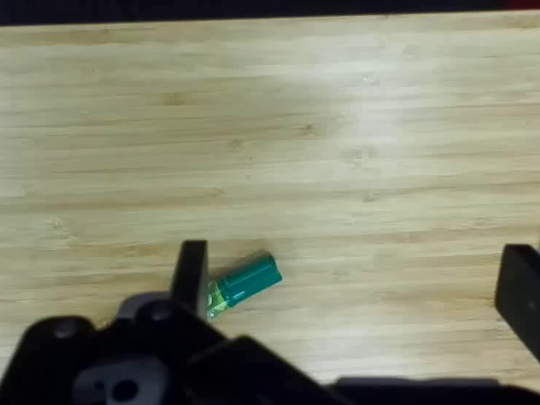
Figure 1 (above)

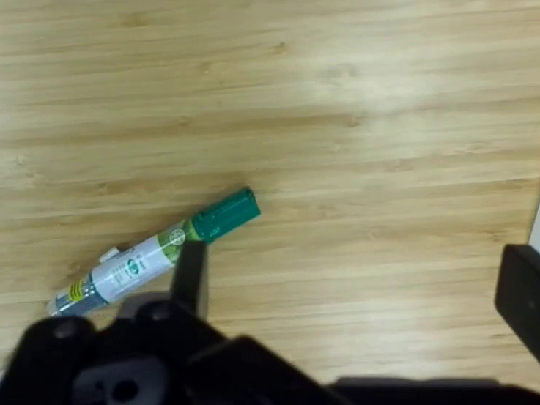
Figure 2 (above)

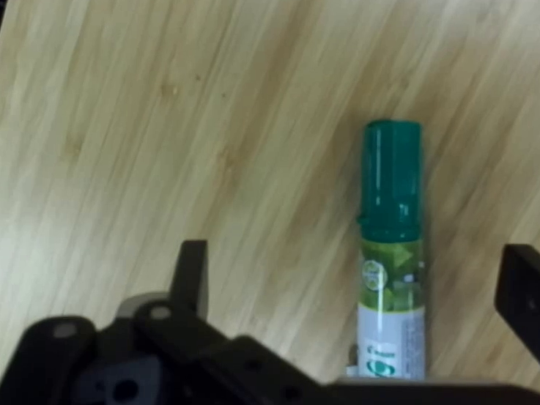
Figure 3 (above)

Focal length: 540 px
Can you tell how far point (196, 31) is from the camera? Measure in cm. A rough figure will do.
17 cm.
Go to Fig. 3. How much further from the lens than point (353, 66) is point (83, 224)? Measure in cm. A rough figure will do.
3 cm.
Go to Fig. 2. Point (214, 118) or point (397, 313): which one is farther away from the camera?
Point (397, 313).
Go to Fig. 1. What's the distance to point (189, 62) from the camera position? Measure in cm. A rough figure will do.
28 cm.
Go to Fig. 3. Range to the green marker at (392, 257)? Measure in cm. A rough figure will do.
16 cm.
